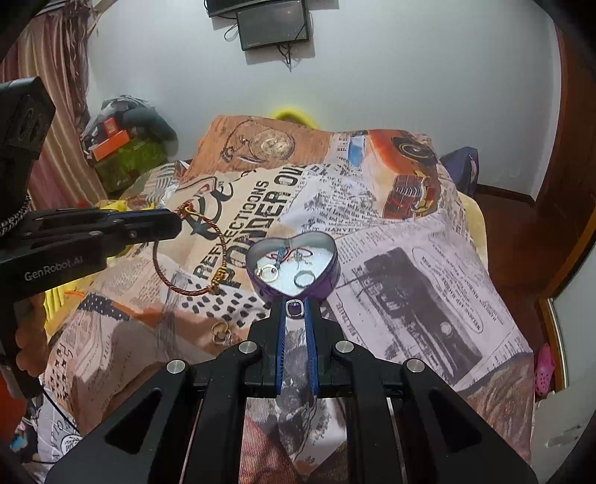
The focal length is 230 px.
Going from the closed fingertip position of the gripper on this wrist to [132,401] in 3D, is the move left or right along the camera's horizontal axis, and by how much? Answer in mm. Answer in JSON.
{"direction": "left", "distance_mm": 50}

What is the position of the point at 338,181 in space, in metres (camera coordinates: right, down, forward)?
(0.086, -0.117, 0.396)

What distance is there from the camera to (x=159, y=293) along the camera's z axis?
23.9 centimetres

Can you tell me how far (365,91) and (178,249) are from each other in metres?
1.34

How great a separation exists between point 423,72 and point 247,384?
154.7 centimetres

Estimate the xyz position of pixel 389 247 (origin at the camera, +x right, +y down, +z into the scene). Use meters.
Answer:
(0.123, 0.001, 0.270)

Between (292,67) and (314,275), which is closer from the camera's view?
(314,275)

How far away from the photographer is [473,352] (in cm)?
14.6

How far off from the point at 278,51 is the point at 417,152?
1.05 metres

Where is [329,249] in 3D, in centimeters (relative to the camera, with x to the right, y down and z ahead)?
(4.2, 0.3, 25.0)

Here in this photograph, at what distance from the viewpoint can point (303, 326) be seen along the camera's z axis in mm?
208

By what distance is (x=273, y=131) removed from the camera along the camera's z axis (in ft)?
2.05

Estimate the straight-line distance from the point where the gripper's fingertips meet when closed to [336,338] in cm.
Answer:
4.6

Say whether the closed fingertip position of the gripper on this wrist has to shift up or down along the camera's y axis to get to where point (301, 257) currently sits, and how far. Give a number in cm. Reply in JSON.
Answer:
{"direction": "up", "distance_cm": 2.4}

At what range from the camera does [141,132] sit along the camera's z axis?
4.115 feet

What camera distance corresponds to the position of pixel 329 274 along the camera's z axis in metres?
0.23

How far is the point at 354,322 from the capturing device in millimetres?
202

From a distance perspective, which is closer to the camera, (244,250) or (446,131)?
(244,250)

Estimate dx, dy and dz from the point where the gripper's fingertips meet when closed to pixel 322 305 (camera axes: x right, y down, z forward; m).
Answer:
(0.031, 0.023, 0.097)

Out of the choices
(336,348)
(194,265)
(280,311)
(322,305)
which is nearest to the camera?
(336,348)

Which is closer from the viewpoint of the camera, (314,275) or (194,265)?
(314,275)

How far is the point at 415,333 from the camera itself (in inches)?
6.97

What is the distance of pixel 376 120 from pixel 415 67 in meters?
0.45

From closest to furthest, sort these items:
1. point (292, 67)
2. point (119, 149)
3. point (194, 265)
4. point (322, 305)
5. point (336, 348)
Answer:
point (336, 348)
point (322, 305)
point (194, 265)
point (292, 67)
point (119, 149)

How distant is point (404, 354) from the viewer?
0.16 m

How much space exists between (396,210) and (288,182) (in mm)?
194

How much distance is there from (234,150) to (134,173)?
0.91 meters
